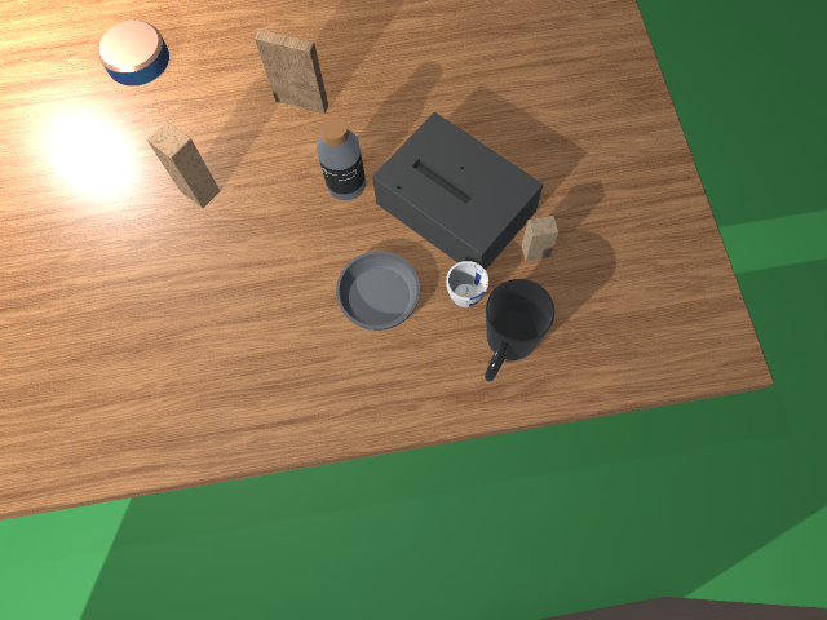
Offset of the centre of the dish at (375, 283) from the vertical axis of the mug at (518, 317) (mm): 159
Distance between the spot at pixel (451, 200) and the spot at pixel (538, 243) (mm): 108
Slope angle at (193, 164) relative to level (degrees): 90
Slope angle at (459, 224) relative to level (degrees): 0
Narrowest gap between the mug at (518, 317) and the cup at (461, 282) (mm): 15
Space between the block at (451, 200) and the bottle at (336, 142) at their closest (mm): 23
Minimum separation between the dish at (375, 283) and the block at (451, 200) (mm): 44
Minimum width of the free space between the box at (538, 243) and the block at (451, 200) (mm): 14
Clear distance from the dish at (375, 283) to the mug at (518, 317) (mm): 80
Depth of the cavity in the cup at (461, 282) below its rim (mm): 42
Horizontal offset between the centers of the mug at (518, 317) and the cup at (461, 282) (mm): 71
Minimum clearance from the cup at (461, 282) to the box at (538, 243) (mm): 60
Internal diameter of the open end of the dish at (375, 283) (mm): 88
